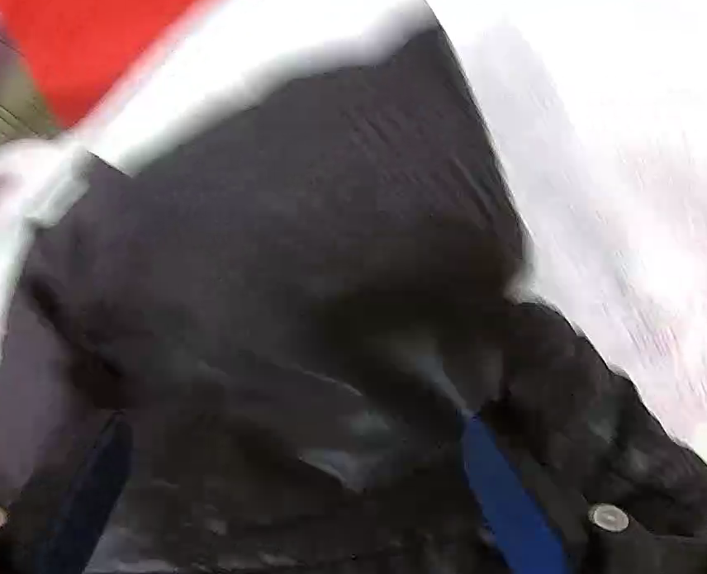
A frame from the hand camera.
Who's farther from the camera here, the spot at pixel <266, 397> or the spot at pixel <602, 513>?
spot at pixel <266, 397>

what is distance of the spot at pixel <118, 35> to the camera
In centimeters, please.
43.9

Along the viewing direction, how far away is the spot at pixel <642, 201> in centimeters?
14.2

is the spot at pixel <675, 394> closer than 20 cm to the camera
True or false?
true

What distance separates the spot at pixel <628, 182> from the camera in centimeters?
14.7

Find the distance between the spot at pixel <344, 522> and the camera. In centimeters, please.
12.7

Distance, the spot at pixel <628, 182> to the spot at pixel <266, 397> in centimeters?
13.8

